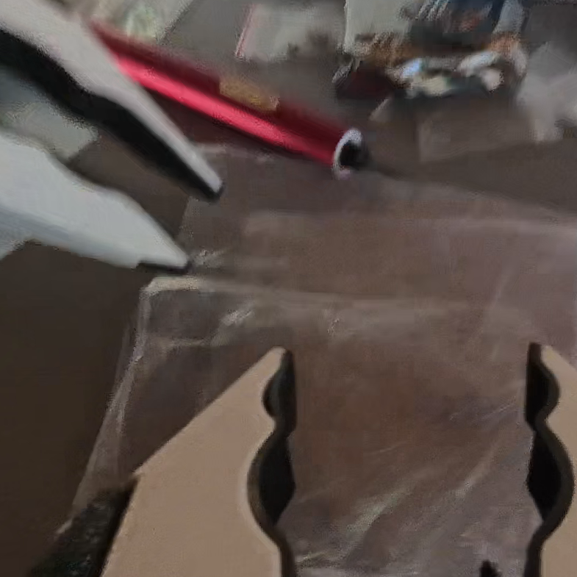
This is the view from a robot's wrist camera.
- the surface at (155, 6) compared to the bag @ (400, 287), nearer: The bag @ (400, 287)
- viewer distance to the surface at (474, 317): 216 millimetres
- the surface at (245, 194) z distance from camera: 281 millimetres
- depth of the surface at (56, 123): 242 millimetres
